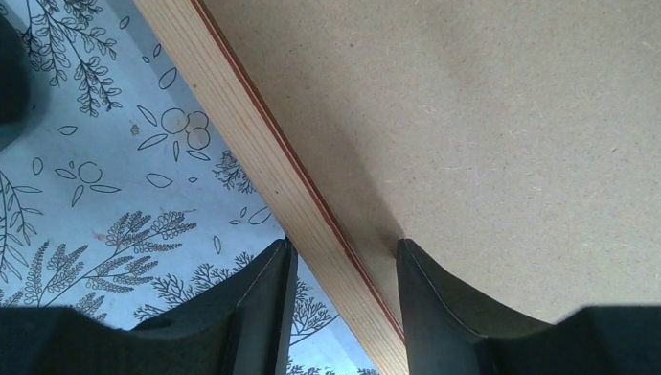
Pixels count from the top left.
(1) How far back from the lens is pixel (46,151)?
[A] 149 mm
[B] 73 mm
Solution: A
(2) please estimate depth for pixel (258,276)
[A] 52 mm
[B] 103 mm
Solution: B
(3) distance from camera to pixel (152,293)?
[A] 165 mm
[B] 95 mm
Solution: A
